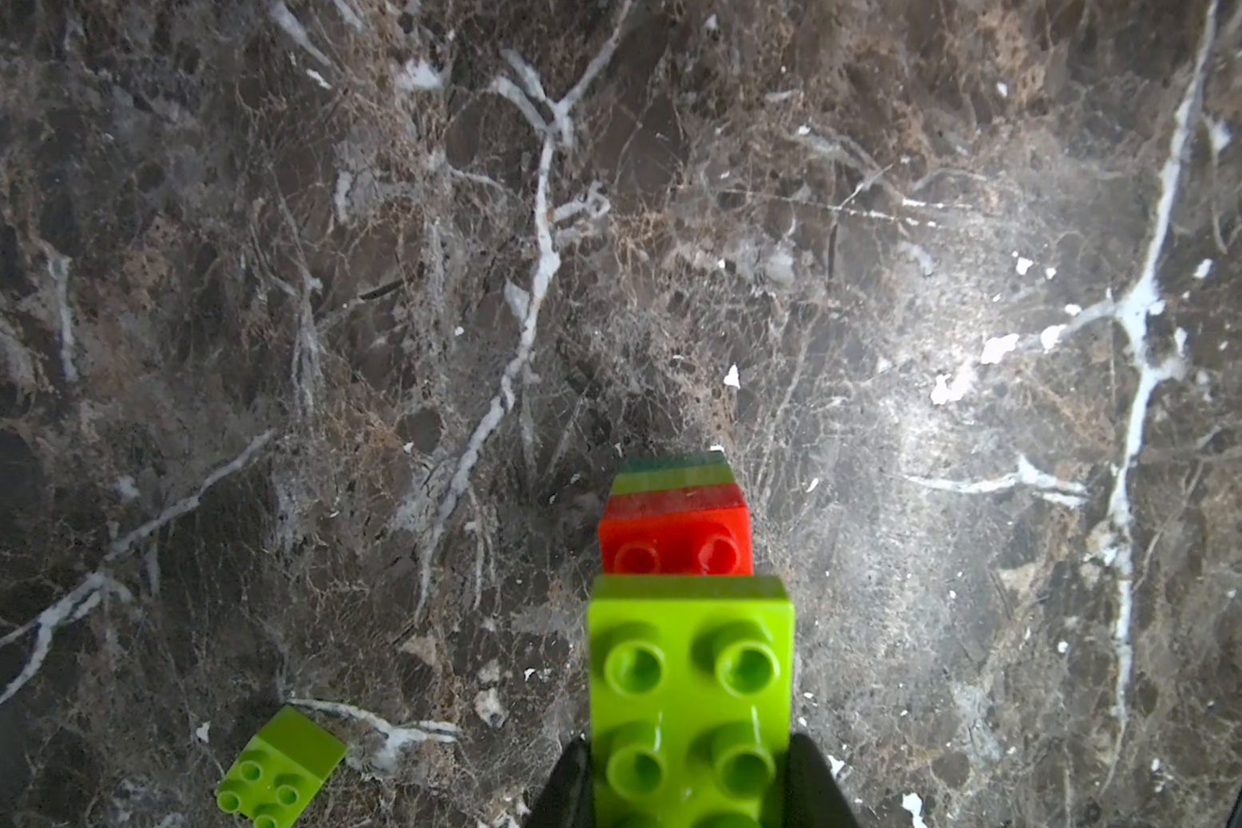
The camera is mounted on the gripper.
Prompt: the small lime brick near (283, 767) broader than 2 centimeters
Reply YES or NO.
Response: YES

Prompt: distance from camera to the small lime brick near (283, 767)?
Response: 20.9 centimeters from the camera.

